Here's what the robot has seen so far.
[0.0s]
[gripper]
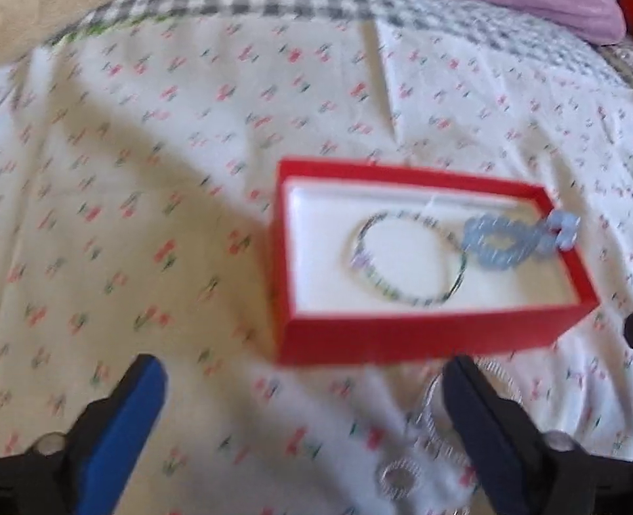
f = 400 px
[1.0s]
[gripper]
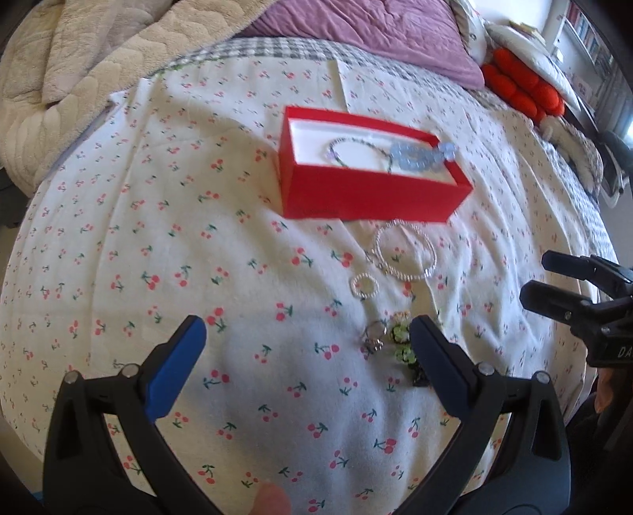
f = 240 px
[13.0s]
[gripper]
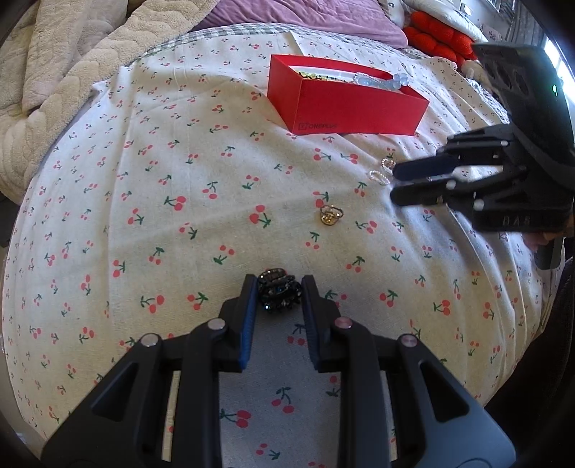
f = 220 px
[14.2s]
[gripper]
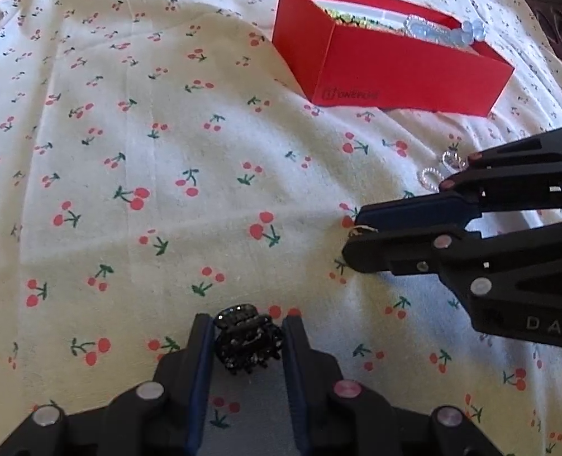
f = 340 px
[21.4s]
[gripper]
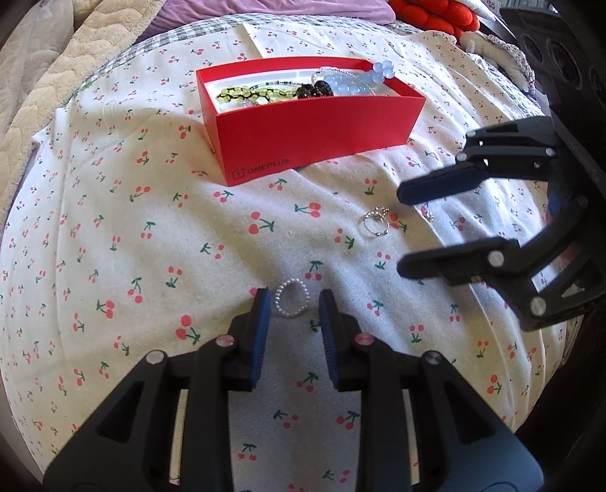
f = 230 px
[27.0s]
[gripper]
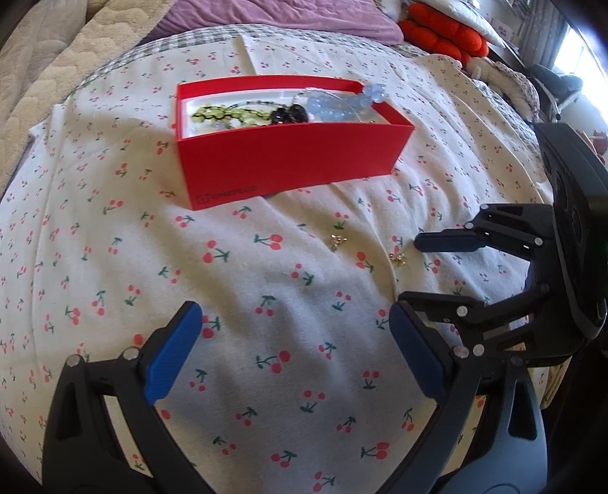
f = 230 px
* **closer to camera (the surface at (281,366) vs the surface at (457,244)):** the surface at (281,366)
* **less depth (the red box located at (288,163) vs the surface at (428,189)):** the red box located at (288,163)
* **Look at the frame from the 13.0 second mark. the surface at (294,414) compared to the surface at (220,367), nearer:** the surface at (220,367)
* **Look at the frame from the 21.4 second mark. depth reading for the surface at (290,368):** 11 cm
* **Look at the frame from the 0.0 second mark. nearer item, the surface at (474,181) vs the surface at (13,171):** the surface at (474,181)
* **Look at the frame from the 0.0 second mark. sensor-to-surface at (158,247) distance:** 23 cm
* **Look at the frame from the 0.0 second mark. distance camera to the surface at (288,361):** 19 cm
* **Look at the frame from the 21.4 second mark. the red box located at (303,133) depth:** 14 cm
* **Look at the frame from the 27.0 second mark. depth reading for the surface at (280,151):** 14 cm
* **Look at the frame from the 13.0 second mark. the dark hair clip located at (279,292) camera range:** 11 cm
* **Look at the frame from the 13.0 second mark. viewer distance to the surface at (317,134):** 20 cm
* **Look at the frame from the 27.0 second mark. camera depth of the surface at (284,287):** 13 cm
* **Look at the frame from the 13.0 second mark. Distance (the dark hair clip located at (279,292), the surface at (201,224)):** 7 cm
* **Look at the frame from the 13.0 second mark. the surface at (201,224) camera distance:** 15 cm
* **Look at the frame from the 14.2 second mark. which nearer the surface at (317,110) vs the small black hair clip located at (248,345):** the small black hair clip located at (248,345)
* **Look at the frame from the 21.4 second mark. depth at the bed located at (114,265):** 13 cm
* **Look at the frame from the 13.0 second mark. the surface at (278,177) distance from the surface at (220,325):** 12 cm
